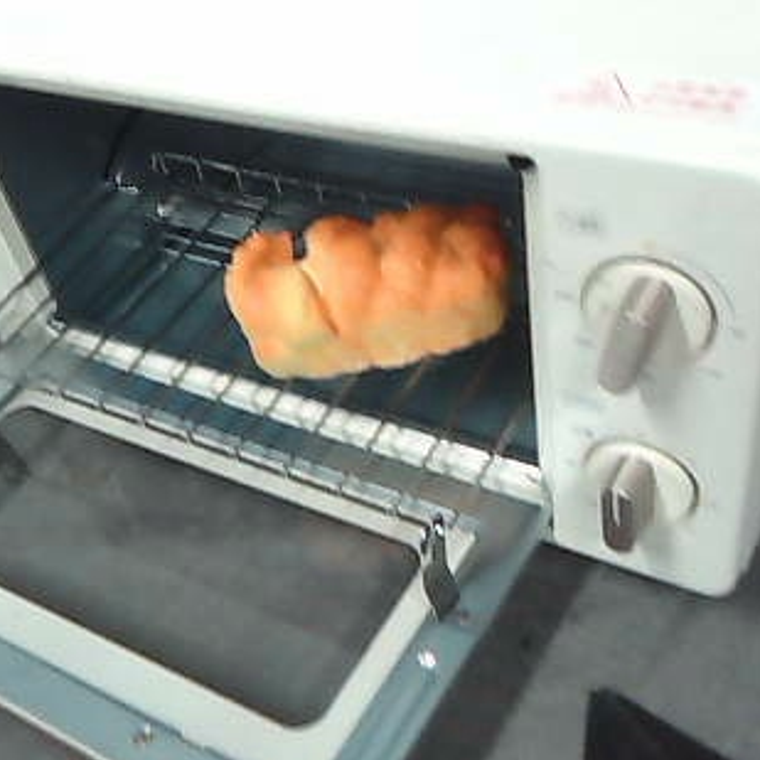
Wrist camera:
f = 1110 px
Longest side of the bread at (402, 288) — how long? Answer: It measures roughly 0.100 meters.
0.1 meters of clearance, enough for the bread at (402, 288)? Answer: Yep.
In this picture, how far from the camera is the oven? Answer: Roughly 0.480 meters.
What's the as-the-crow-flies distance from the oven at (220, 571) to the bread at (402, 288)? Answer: Around 0.154 meters.
